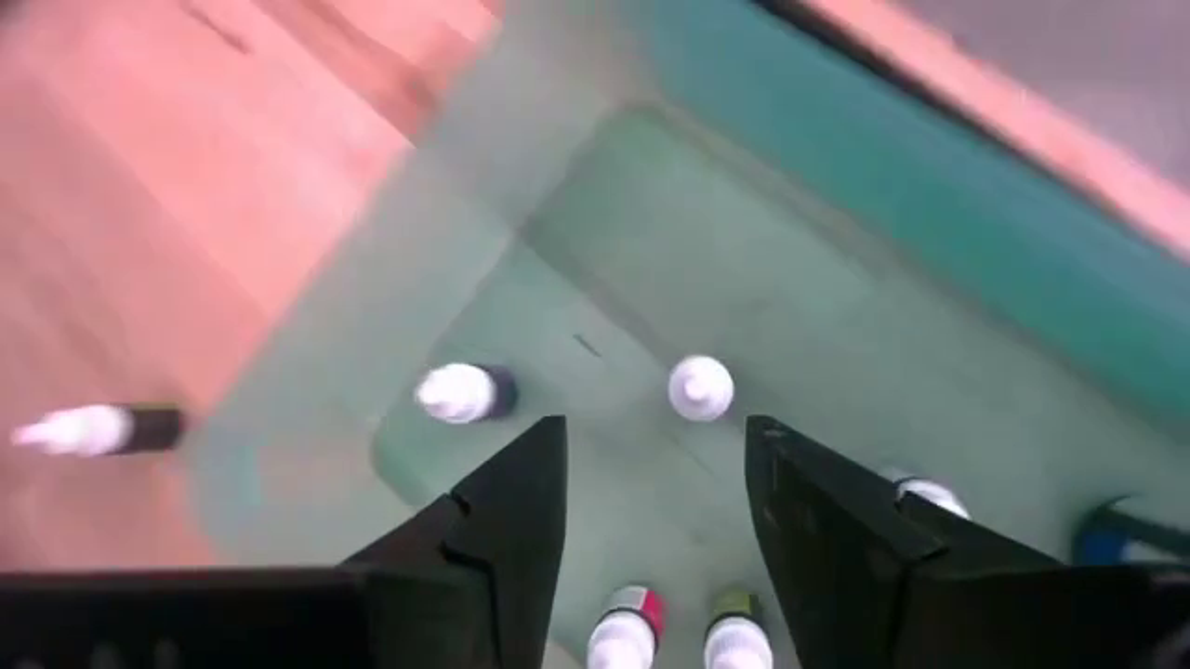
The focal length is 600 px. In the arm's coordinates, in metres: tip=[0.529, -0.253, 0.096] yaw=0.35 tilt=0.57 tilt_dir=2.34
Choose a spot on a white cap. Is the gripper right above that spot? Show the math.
White cap: at (700, 381)
Spot straight below the gripper: (704, 434)
Offset right in the picture ≈ 0.003 m
Offset up in the picture ≈ 0.014 m
Picture right, in the arm's axes = (cos(yaw), sin(yaw)) = (cos(0.35), sin(0.35)) = (0.939, 0.343)
Picture up, in the arm's axes = (-sin(yaw), cos(yaw)) = (-0.343, 0.939)
Move = offset right · picture right + offset up · picture up = 0.003 · (0.939, 0.343) + 0.014 · (-0.343, 0.939) = (-0.002, 0.014) m
New position = tip + move = (0.529, -0.253) + (-0.002, 0.014) = (0.527, -0.239) m
Distance to move = √((-0.002)² + 0.014²) = 0.014 m
Lined up (within 0.02 m)? 0.014 < 0.02, so yes
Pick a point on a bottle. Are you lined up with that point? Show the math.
Bottle: at (465, 393)
Spot straight below the gripper: (704, 434)
Offset right in the picture ≈ -0.063 m
Offset up in the picture ≈ 0.011 m
Picture right, in the arm's axes = (cos(yaw), sin(yaw)) = (cos(0.35), sin(0.35)) = (0.939, 0.343)
Picture up, in the arm's axes = (-sin(yaw), cos(yaw)) = (-0.343, 0.939)
Move = offset right · picture right + offset up · picture up = -0.063 · (0.939, 0.343) + 0.011 · (-0.343, 0.939) = (-0.063, -0.011) m
New position = tip + move = (0.529, -0.253) + (-0.063, -0.011) = (0.466, -0.264) m
Distance to move = √((-0.063)² + (-0.011)²) = 0.064 m
Lined up (within 0.02 m)? 0.064 ≥ 0.02, so no
